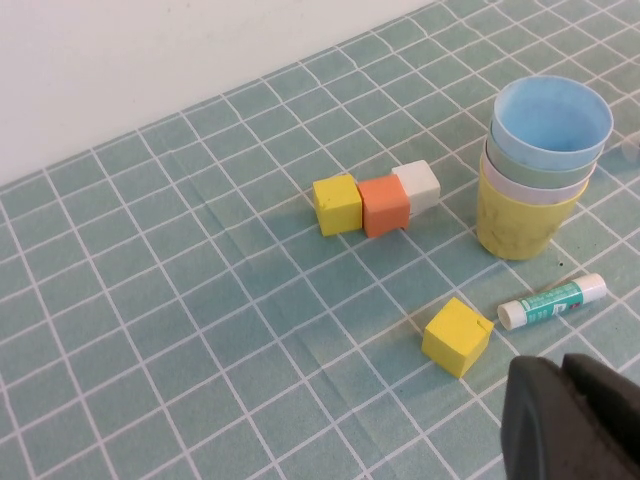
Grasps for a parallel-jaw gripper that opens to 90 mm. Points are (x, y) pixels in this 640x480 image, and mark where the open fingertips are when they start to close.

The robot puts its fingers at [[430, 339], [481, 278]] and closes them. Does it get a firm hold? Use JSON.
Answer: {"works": false, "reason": "finger_hits_object"}

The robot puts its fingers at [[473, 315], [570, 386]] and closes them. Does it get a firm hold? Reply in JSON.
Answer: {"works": false, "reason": "slips"}

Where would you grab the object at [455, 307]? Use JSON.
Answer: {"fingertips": [[423, 322], [488, 369]]}

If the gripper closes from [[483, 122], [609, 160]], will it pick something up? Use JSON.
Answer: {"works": true}

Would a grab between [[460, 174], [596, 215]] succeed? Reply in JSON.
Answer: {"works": false, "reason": "slips"}

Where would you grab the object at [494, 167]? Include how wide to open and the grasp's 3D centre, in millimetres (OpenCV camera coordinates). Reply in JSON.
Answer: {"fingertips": [[479, 126], [612, 158]], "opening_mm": 90, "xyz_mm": [154, -73, 426]}

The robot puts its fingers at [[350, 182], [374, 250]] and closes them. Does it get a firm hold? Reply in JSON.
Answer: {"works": true}

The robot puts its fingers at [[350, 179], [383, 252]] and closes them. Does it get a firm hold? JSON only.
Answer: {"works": true}

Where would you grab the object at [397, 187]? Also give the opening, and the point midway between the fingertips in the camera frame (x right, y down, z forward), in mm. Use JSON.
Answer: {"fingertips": [[314, 240], [416, 223]], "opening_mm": 88, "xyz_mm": [38, -12, 517]}

